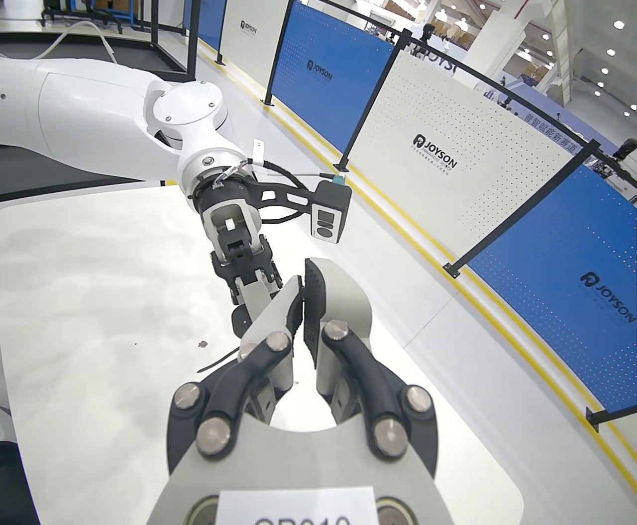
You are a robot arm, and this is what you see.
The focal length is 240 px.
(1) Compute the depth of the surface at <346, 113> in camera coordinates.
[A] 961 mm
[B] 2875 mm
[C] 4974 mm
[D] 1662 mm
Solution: [D] 1662 mm
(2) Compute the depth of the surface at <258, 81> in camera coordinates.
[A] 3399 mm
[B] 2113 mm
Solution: [B] 2113 mm
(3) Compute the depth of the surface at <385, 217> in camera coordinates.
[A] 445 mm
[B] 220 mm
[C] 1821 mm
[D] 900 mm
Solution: [C] 1821 mm
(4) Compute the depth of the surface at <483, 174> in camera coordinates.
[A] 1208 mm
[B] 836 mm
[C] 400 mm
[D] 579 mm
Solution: [A] 1208 mm
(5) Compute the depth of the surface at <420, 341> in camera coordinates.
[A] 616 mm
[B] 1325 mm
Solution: [B] 1325 mm
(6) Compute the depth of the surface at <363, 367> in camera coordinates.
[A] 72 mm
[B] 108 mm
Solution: [A] 72 mm
